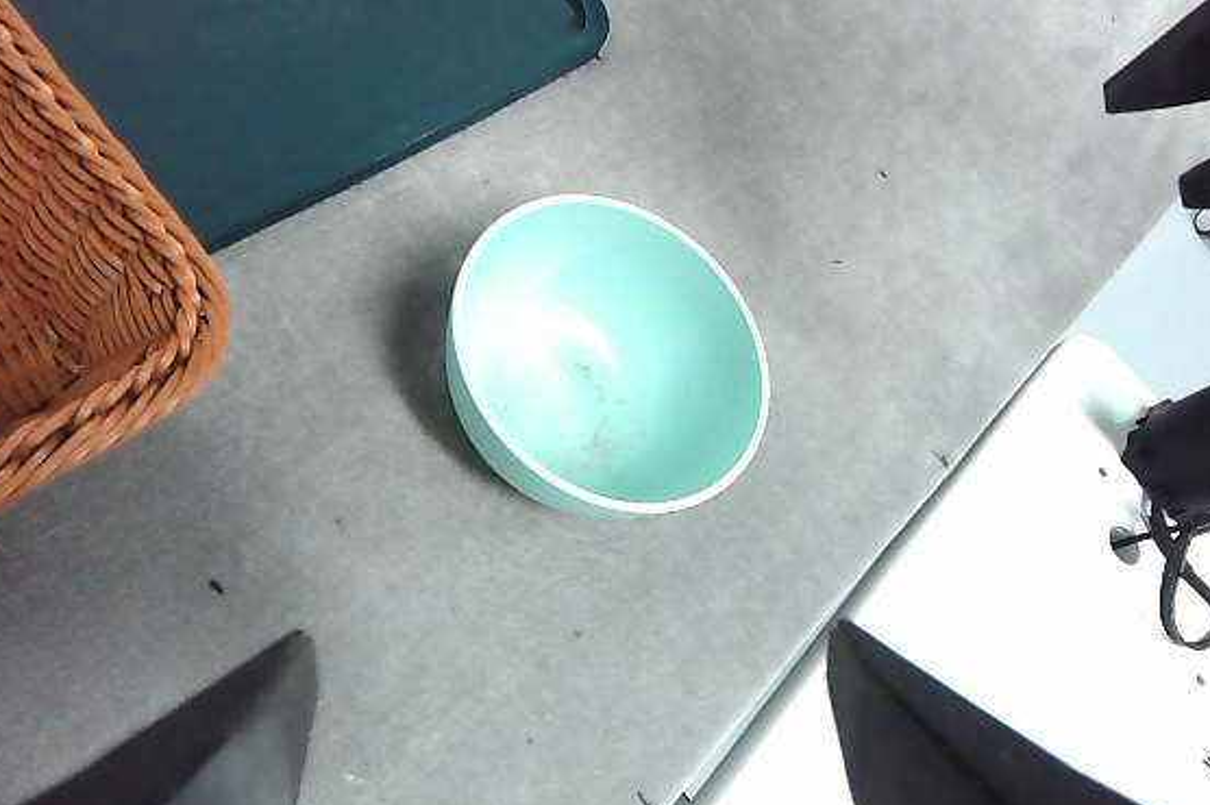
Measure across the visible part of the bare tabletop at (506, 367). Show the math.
Physical size ≈ 25.2 cm
Endpoints: (329, 201), (804, 646)
Size in the image = √((804 − 329)² + (646 − 201)²) = 651 px
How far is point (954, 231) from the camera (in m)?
0.527
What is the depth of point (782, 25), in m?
0.537
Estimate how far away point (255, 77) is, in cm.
38.1
